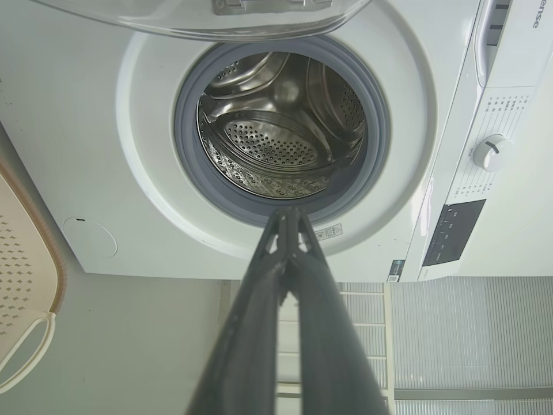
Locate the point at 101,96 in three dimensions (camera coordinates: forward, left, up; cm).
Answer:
(42.2, 26.0, 16.4)

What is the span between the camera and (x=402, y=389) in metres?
1.651

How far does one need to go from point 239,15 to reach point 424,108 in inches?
11.39

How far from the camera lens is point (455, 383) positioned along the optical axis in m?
1.573

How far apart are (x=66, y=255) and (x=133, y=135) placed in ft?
1.188

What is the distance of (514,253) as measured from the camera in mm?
600

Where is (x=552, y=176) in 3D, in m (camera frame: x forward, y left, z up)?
(0.479, -0.512, 0.058)

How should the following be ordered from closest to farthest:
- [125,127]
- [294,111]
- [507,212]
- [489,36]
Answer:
1. [489,36]
2. [125,127]
3. [507,212]
4. [294,111]

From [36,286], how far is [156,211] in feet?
0.682

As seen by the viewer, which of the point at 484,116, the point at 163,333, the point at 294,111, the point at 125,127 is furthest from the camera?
the point at 163,333

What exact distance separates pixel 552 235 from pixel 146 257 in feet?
2.868

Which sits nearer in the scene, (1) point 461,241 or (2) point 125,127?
(2) point 125,127

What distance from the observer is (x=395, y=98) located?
0.402 m

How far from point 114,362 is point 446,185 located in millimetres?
958

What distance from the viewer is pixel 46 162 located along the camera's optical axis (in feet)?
1.637

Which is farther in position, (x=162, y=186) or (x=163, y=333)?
(x=163, y=333)

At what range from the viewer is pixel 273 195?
57.6 cm

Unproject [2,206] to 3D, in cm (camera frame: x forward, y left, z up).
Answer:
(39.2, 37.4, 0.1)

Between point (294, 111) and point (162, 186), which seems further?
point (294, 111)

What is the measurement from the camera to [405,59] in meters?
0.371

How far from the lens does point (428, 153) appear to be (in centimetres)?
43.1

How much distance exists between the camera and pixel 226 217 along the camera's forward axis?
55.8cm

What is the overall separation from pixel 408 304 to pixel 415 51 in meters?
1.631
